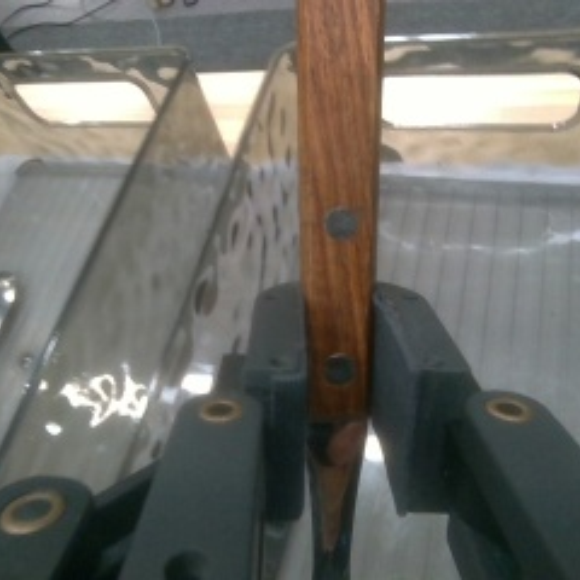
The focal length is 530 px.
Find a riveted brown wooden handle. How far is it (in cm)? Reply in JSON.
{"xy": [356, 66], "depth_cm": 7.7}
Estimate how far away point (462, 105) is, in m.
0.22
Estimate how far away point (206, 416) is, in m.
0.07
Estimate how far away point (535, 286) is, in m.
0.22
